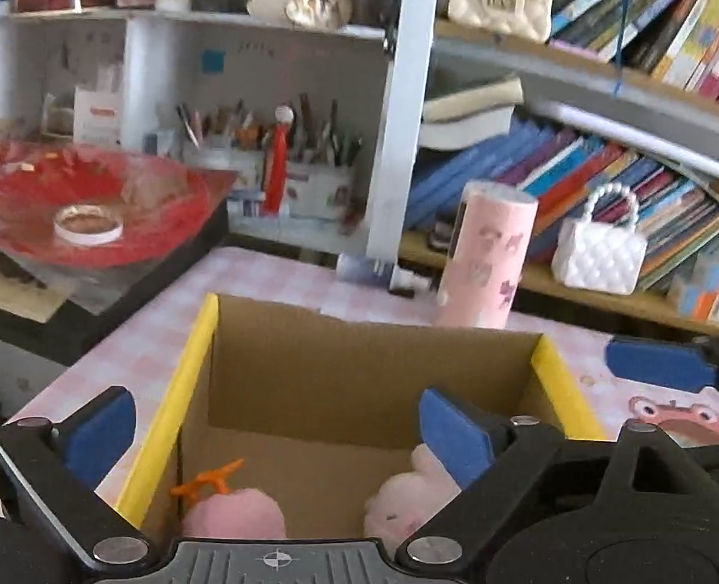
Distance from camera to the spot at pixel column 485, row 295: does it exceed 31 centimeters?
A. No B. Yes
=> B.
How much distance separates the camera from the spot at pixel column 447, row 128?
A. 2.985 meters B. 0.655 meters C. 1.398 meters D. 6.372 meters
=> B.
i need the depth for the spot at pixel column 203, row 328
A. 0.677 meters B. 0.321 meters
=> B.
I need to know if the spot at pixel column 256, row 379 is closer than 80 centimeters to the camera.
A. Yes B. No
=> A.
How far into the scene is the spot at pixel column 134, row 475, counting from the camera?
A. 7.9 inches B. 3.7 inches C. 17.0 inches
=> A.
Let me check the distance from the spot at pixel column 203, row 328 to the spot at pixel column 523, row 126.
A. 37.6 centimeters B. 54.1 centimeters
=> B.
